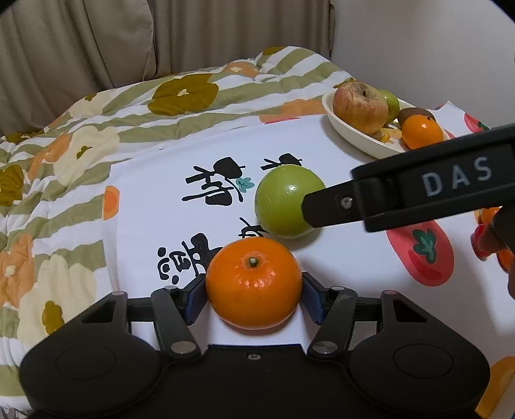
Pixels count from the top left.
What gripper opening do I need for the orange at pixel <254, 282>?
approx. 5.4 centimeters
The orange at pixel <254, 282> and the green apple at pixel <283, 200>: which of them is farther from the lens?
the green apple
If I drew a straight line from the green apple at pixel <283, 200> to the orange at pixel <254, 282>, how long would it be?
approx. 6.4 centimeters
